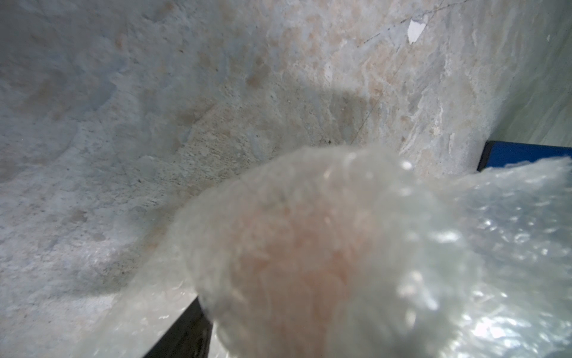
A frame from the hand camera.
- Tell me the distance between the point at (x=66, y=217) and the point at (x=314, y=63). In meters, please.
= 0.160
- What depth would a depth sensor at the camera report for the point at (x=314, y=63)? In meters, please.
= 0.132
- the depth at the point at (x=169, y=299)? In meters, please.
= 0.134
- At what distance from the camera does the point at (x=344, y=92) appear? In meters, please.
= 0.147
